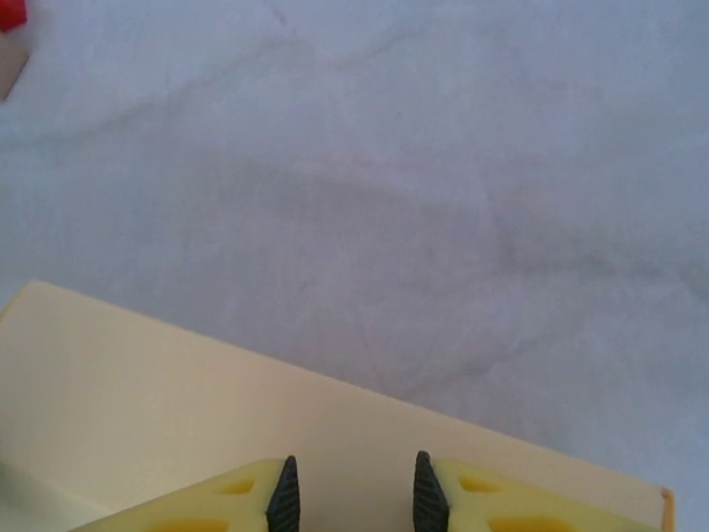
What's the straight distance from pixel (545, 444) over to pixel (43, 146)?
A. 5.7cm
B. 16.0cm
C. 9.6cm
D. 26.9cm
D
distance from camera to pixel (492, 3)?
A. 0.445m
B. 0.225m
B
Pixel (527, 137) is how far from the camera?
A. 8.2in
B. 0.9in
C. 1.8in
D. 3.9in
A
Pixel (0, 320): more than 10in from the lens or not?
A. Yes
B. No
B
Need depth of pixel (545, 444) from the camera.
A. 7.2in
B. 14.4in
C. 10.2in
A
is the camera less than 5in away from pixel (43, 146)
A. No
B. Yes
A
